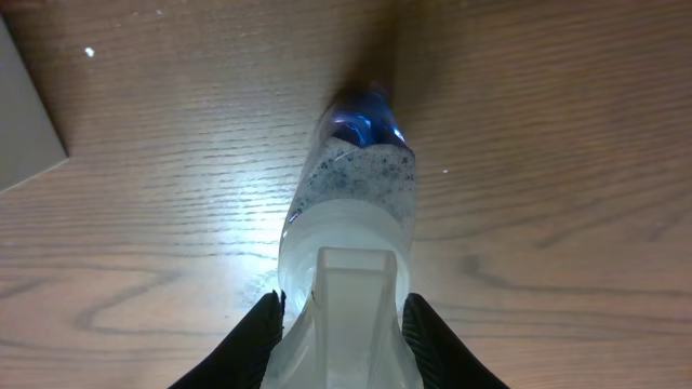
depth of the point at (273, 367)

Roughly 0.074 metres from the viewpoint.

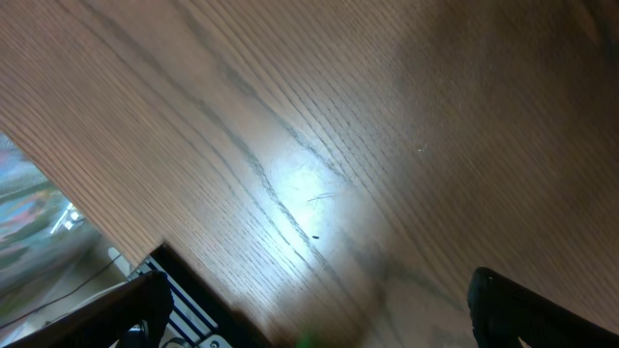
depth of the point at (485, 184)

Roughly 0.237 metres from the viewpoint.

